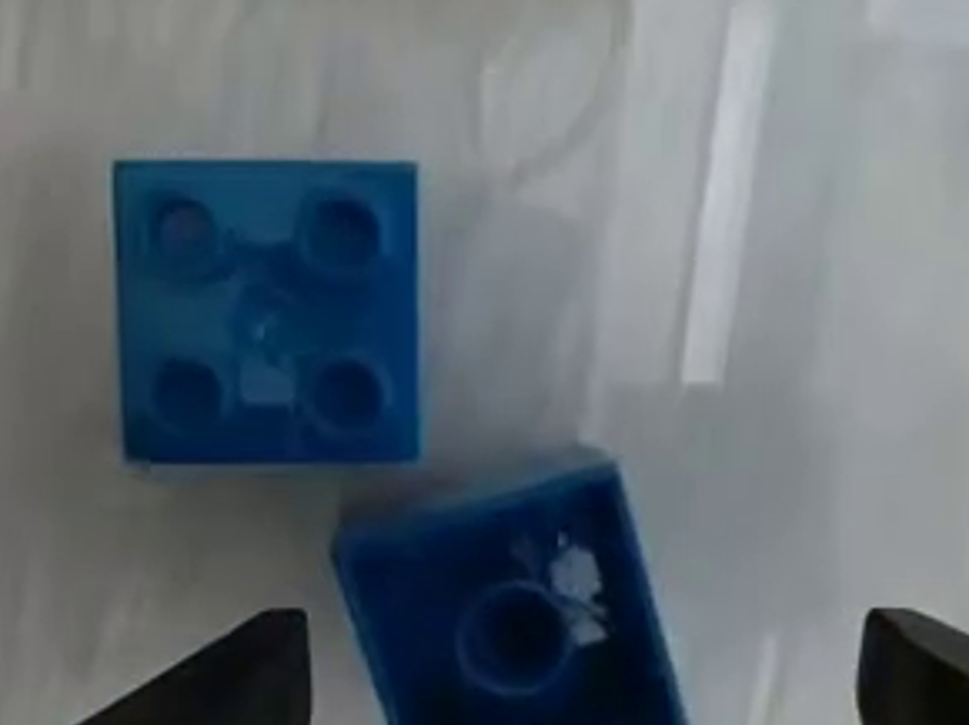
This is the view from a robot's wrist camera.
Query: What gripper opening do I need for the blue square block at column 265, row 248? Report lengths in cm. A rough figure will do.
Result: approximately 3 cm
